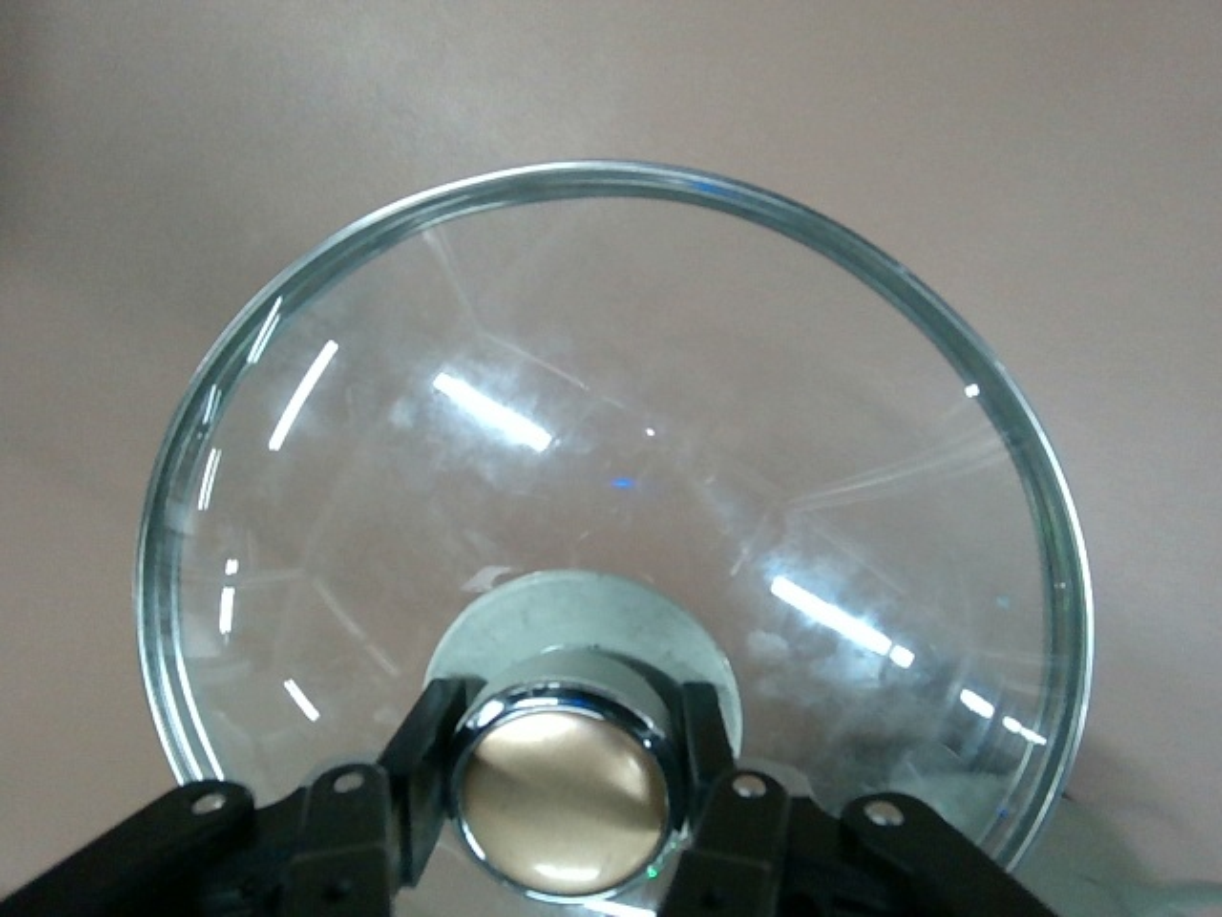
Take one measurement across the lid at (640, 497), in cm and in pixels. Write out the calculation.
Physical size ≈ 23.6 cm
Edges: (158, 457), (1079, 535)
Size in the image = √((1079 - 158)² + (535 - 457)²) = 924 px
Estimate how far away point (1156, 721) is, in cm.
43.5
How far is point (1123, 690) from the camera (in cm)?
43.2
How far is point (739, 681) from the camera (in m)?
0.252
